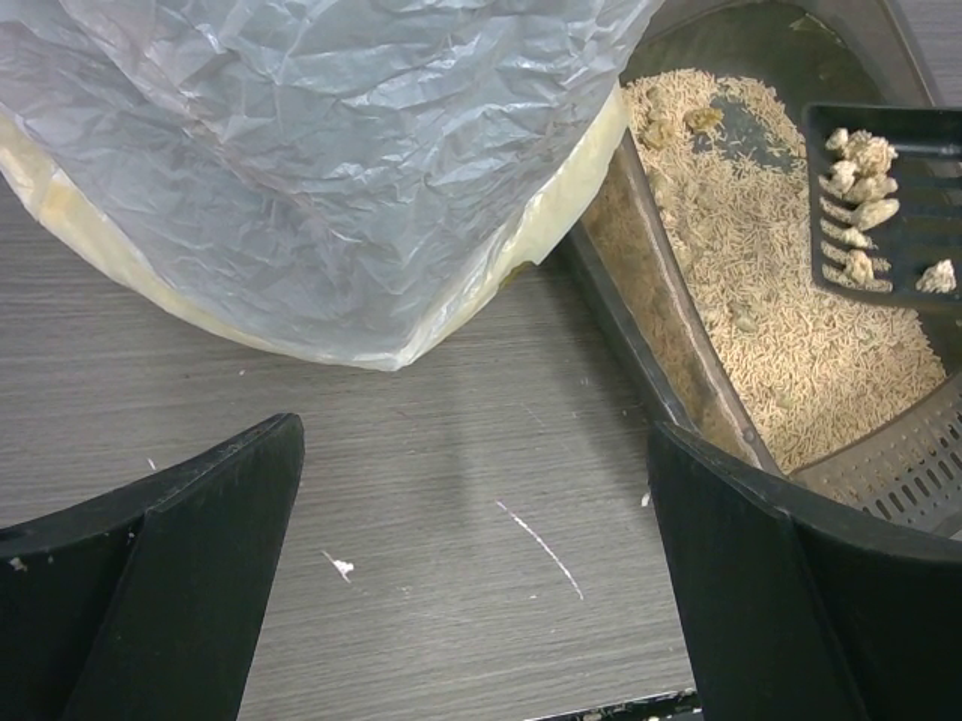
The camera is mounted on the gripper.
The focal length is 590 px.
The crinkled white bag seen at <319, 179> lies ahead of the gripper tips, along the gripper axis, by 3.7 cm.
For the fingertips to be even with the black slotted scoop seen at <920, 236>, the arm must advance 14.7 cm.
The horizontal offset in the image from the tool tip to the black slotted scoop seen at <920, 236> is 21.6 cm to the right.
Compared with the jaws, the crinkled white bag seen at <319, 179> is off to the left.
